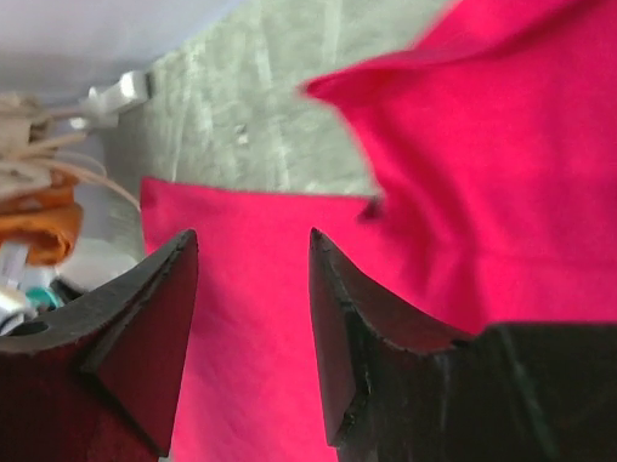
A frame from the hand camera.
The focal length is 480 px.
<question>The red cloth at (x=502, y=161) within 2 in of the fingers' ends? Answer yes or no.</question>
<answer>no</answer>
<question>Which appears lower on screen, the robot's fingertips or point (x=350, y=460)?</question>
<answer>point (x=350, y=460)</answer>
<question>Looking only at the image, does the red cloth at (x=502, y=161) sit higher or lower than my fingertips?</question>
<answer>higher</answer>
